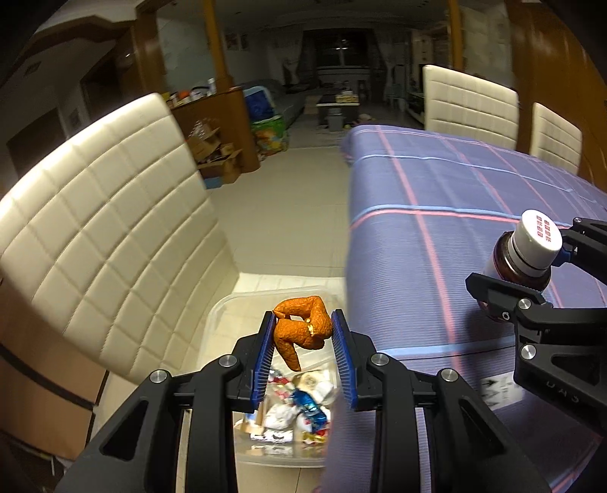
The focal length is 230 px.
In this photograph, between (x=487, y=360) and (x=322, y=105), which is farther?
(x=322, y=105)

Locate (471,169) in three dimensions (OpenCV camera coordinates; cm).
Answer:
(30.8, -16.2, 32.3)

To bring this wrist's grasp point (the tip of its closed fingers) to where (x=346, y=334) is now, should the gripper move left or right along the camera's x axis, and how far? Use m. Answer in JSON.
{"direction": "right", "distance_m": 0.018}

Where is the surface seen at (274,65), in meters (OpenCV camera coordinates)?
(-0.704, -4.698, 4.250)

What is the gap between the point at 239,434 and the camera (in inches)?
12.48

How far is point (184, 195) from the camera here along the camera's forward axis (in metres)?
0.387

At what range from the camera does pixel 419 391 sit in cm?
6.2

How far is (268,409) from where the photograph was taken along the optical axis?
0.352 meters

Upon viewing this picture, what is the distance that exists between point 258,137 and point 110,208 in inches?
94.52

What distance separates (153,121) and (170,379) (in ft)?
1.368

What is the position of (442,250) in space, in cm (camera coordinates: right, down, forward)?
(13.9, -0.7, 20.2)

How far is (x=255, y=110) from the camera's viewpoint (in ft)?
7.209

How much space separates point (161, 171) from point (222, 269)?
28.2cm

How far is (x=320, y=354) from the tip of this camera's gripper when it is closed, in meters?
0.331

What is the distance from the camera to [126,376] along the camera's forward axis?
0.250 metres

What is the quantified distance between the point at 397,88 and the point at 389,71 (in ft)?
2.094

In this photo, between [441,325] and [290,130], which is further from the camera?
[290,130]

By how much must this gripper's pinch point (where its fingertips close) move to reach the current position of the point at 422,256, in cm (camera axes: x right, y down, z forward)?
(11.3, -3.5, 7.0)

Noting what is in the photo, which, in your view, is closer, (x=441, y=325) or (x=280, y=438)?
(x=441, y=325)

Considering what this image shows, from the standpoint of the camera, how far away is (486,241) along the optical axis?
0.664ft

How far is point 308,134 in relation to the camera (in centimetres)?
290.2

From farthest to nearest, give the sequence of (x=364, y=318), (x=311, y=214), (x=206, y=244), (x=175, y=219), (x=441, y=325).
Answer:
(x=311, y=214) > (x=206, y=244) > (x=175, y=219) > (x=364, y=318) > (x=441, y=325)

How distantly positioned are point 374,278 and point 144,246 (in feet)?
1.130

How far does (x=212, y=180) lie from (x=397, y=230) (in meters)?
2.187

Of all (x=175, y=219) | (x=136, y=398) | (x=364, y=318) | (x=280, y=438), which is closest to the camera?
(x=136, y=398)

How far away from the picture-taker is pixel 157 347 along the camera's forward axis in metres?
0.329

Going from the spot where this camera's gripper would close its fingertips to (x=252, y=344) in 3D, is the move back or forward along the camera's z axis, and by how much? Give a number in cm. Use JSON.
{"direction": "back", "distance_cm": 4.3}
